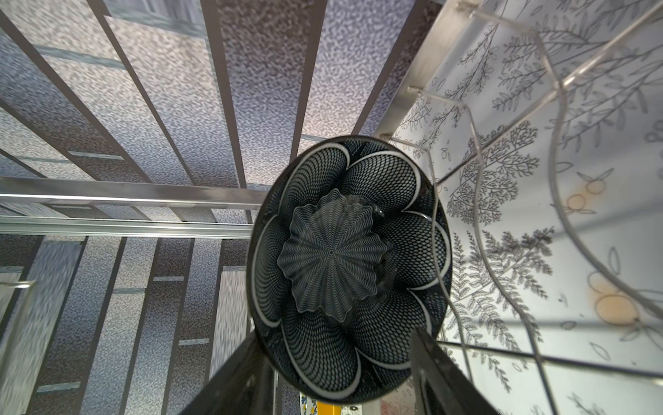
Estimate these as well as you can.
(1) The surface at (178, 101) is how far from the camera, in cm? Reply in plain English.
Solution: The surface at (178, 101) lies at roughly 28.9 centimeters from the camera.
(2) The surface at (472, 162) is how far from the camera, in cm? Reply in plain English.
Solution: The surface at (472, 162) lies at roughly 16.5 centimeters from the camera.
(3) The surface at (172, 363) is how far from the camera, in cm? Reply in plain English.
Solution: The surface at (172, 363) lies at roughly 58.0 centimeters from the camera.
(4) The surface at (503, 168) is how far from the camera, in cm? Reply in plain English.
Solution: The surface at (503, 168) lies at roughly 14.3 centimeters from the camera.
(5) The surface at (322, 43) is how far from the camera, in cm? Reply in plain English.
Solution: The surface at (322, 43) lies at roughly 23.1 centimeters from the camera.
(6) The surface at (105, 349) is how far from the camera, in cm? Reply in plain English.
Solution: The surface at (105, 349) lies at roughly 55.4 centimeters from the camera.
